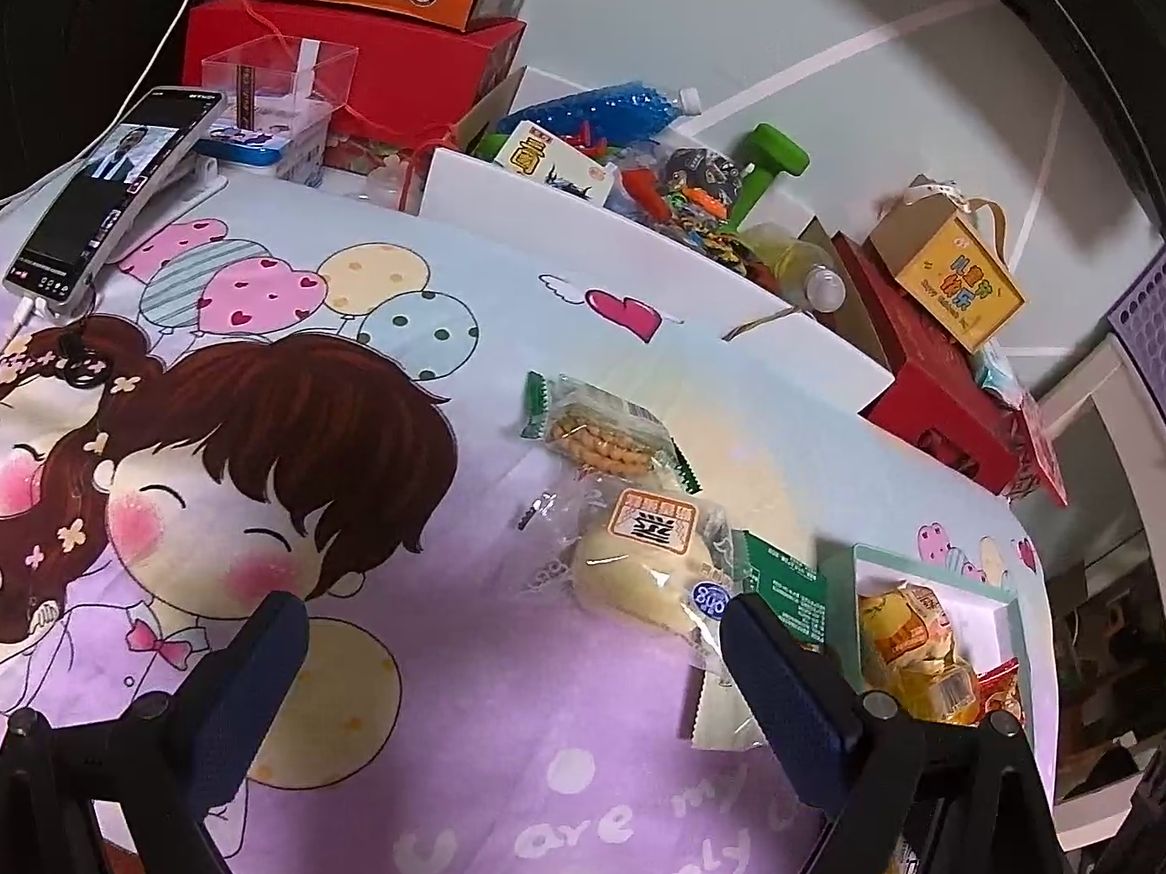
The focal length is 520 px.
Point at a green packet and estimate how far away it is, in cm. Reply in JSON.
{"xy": [608, 434], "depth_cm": 21.4}
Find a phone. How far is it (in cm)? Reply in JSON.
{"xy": [156, 128], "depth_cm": 20.6}
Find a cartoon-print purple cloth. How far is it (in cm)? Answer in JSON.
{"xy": [286, 396], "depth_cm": 20.8}
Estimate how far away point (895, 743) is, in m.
0.053
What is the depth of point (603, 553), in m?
0.181
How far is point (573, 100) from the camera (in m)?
0.451
